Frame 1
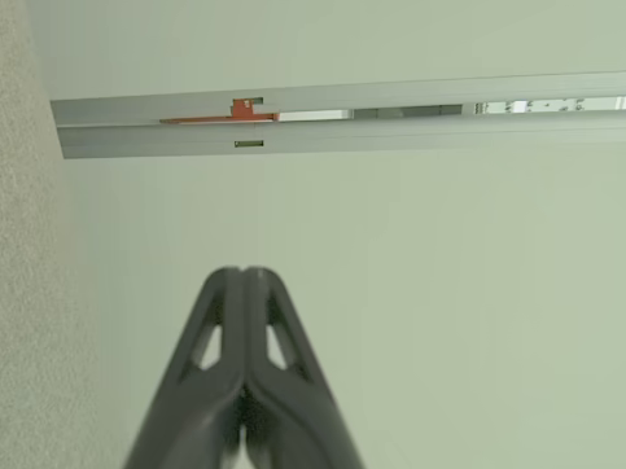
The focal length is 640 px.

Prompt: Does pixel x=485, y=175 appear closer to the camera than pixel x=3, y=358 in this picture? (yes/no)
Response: no

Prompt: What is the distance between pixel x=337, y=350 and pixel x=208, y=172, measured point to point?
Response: 0.334 m

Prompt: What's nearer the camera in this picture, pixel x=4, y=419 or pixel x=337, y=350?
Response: pixel x=4, y=419

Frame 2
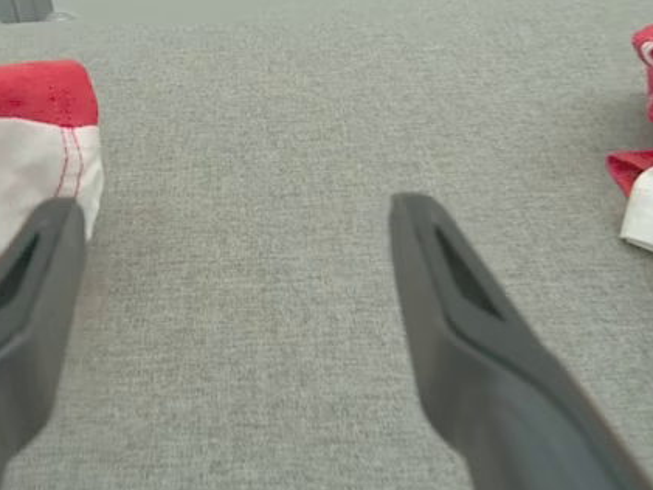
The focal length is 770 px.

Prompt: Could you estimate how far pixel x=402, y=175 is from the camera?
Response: 0.294 m

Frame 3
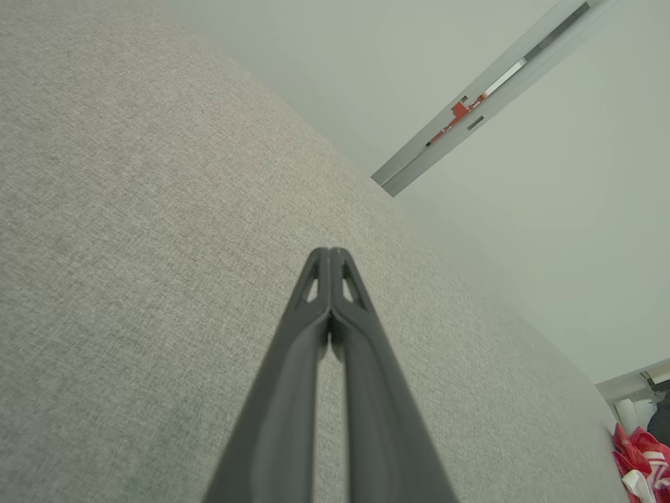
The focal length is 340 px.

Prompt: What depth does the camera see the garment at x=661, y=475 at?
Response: 0.458 m

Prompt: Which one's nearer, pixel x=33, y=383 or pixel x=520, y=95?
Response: pixel x=33, y=383

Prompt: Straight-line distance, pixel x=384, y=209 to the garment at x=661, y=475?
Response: 0.525 m

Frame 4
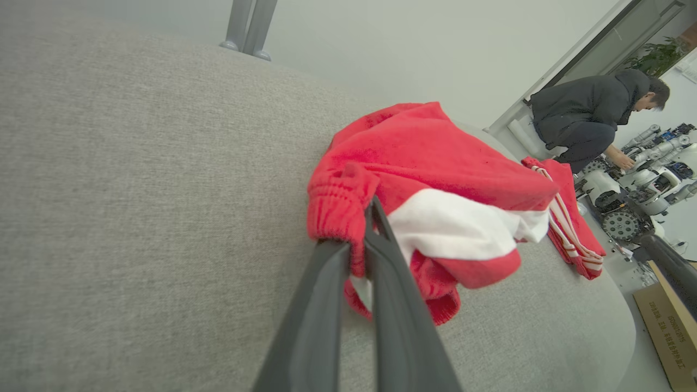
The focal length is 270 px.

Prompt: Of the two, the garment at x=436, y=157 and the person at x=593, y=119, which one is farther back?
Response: the person

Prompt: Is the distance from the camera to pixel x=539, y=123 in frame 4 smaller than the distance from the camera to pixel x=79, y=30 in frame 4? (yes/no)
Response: no

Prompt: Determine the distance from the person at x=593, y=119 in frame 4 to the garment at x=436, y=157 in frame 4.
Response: 2.434 m

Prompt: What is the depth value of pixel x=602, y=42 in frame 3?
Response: 0.575 m

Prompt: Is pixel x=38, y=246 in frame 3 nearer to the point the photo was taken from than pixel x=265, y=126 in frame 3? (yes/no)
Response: yes

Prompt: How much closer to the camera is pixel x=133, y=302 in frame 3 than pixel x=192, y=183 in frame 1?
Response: 0.623 m

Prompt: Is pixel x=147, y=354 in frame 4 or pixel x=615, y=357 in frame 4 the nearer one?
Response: pixel x=147, y=354 in frame 4

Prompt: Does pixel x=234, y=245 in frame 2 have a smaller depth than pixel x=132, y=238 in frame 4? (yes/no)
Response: no

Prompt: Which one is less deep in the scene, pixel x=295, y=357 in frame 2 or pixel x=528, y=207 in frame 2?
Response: pixel x=295, y=357 in frame 2

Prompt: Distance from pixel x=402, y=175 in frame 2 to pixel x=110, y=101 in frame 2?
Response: 0.135 m

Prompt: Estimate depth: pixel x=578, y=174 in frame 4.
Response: 2.121 m

